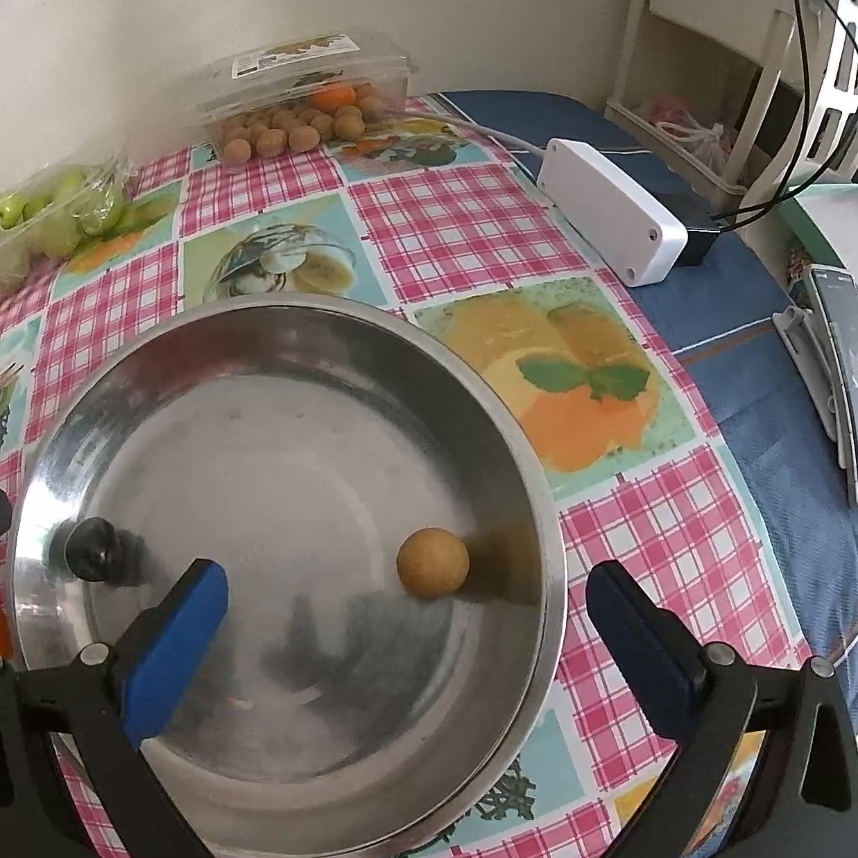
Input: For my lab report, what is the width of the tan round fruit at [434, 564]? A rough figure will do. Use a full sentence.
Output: For the tan round fruit at [434, 564], the width is 25 millimeters.
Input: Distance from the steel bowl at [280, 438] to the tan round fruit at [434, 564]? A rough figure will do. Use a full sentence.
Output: In the real scene, the tan round fruit at [434, 564] and the steel bowl at [280, 438] are separated by 89 millimeters, point to point.
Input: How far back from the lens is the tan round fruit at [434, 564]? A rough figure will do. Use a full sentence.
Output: The camera sees the tan round fruit at [434, 564] at a depth of 140 millimeters.
